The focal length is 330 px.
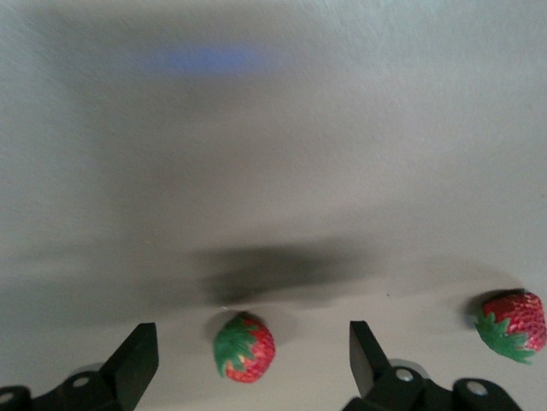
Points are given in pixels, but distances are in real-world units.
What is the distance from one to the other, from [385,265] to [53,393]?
0.470 ft

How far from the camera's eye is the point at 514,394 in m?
0.232

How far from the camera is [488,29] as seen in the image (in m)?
0.116

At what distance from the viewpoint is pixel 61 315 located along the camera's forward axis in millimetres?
174

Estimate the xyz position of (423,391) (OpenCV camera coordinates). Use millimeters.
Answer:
(44, 55, 98)

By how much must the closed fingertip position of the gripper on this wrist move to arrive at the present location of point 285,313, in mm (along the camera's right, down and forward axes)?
(16, -1, 17)

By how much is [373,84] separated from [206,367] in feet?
0.598

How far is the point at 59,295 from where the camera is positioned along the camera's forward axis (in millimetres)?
167

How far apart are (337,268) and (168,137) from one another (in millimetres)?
100

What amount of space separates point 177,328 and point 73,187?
0.093 m

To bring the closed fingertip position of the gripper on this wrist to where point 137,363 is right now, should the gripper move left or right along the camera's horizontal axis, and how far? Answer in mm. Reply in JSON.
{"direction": "left", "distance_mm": 43}

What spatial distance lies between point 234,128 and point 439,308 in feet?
0.495

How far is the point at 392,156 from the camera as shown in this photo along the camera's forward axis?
13.8 cm

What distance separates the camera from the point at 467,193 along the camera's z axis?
14.9cm

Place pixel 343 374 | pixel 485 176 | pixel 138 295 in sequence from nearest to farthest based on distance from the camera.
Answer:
1. pixel 485 176
2. pixel 138 295
3. pixel 343 374

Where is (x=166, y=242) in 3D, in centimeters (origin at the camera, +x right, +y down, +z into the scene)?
(-5.1, 1.7, 15.4)

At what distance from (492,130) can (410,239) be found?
0.192 ft

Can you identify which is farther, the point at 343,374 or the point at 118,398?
the point at 343,374

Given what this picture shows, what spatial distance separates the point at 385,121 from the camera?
0.428ft

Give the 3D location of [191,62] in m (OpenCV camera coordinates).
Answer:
(-0.030, -0.051, 0.116)

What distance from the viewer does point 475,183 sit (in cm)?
14.6

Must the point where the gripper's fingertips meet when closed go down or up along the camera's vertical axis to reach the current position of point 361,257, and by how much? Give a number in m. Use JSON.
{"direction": "up", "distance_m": 0.035}

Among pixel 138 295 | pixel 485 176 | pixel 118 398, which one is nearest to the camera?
pixel 118 398

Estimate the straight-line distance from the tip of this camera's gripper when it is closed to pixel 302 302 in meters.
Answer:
0.030

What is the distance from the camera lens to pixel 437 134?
134 mm

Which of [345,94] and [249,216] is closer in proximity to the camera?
[345,94]

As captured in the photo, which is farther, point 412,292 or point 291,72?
point 412,292
